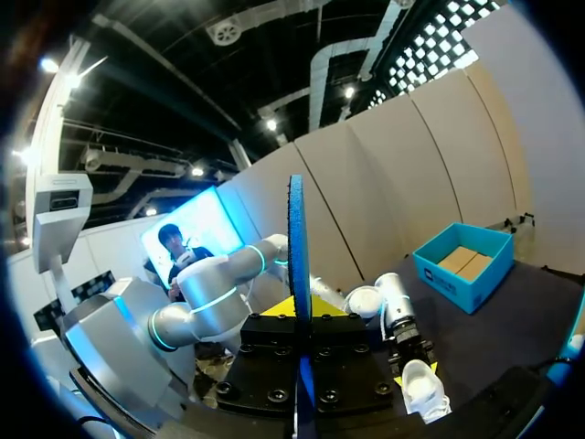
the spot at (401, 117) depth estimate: 1.66 m
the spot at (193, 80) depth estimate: 2.47 m
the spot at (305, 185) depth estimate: 1.92 m
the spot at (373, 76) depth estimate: 4.03 m
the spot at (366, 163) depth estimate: 1.90 m
